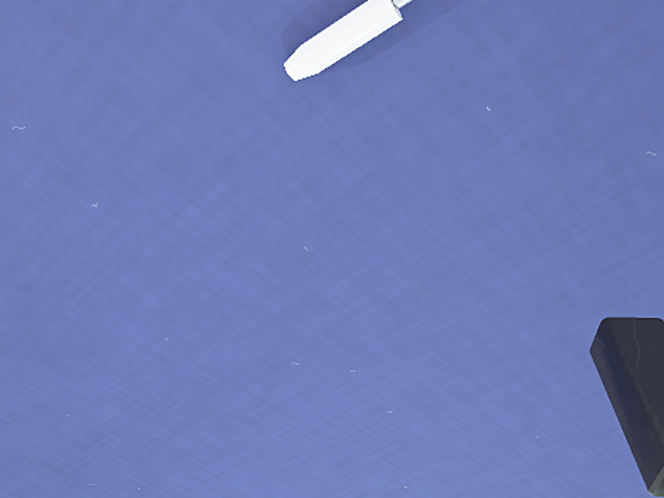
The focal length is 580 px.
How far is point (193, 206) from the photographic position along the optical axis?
21.3 centimetres

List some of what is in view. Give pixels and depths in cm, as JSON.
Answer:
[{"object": "plug", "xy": [353, 30], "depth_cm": 15.9}]

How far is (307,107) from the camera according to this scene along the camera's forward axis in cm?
18.5

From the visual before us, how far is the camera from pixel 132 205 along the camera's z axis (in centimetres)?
21.4

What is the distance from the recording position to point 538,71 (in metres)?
0.174

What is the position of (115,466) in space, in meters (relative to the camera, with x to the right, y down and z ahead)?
(-0.121, 0.121, 0.335)

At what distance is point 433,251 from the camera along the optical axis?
223 mm

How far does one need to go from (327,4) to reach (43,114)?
10.1cm

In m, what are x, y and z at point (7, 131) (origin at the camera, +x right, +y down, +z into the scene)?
(-0.109, -0.040, 0.196)

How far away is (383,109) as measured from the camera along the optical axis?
0.606 ft

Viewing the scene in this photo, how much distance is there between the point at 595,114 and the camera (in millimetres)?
182

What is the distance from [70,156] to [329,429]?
18.5 cm

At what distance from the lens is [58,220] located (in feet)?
0.723
